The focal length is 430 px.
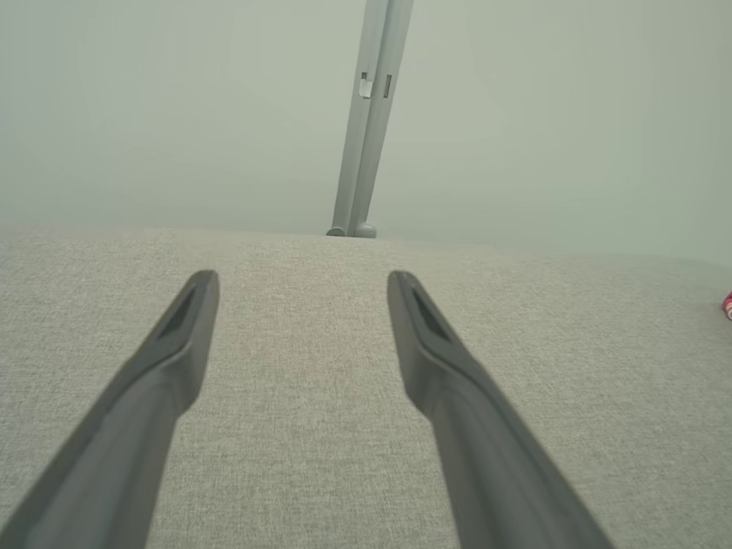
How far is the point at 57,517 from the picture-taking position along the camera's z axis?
0.047m

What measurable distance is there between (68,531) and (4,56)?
74.8 centimetres

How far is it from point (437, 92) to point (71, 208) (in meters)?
0.643

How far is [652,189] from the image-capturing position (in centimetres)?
90.4

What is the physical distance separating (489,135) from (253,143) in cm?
40.5

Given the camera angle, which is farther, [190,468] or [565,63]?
[565,63]

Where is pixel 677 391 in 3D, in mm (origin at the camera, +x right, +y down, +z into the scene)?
(213, 81, 328)

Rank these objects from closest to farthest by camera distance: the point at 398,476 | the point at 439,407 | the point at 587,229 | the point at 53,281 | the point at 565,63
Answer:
the point at 439,407 < the point at 398,476 < the point at 53,281 < the point at 565,63 < the point at 587,229

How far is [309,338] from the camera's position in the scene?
0.959 feet

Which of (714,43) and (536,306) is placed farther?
(714,43)

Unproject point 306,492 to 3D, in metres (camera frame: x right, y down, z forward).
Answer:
(-0.028, 0.104, 0.203)

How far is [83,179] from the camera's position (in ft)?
2.053

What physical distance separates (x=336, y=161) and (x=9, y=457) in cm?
62.2

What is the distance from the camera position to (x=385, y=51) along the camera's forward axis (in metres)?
0.656

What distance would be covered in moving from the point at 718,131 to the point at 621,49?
0.284m

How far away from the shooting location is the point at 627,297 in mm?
449

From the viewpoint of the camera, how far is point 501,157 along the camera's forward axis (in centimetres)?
79.9

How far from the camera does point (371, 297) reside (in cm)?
35.3

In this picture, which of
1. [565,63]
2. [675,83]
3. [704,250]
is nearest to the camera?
[565,63]

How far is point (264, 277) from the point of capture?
347 mm

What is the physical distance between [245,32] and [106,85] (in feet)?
0.732

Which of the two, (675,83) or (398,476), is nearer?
(398,476)

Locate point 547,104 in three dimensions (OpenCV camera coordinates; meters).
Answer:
(0.302, -0.288, 0.764)
